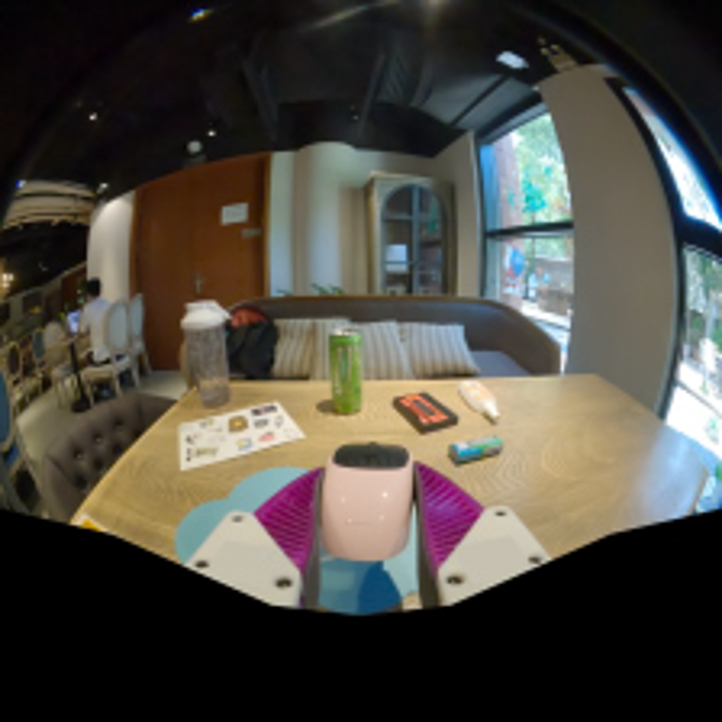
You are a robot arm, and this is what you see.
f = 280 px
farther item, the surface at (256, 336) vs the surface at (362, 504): the surface at (256, 336)
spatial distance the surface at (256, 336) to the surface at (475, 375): 1093 mm
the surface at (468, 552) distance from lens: 70 mm
